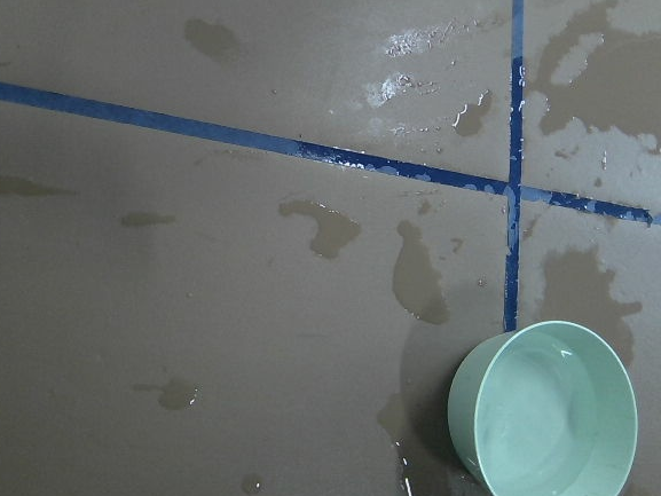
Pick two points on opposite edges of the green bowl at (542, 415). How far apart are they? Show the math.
True size ≈ 12.0 cm
Opposite edges: (448, 411), (636, 411)
Size in the image = 636 − 448 = 188 px
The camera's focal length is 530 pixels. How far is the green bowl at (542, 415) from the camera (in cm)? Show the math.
Depth = focal length × true size / size in the image = 530 × 12.0 / 188 = 33.8 cm
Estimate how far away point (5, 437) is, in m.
0.263
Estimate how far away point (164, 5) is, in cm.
30.9
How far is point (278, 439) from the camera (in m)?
0.305
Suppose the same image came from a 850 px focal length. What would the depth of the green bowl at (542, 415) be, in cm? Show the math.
Depth = focal length × true size / size in the image = 850 × 12.0 / 188 = 54.3 cm
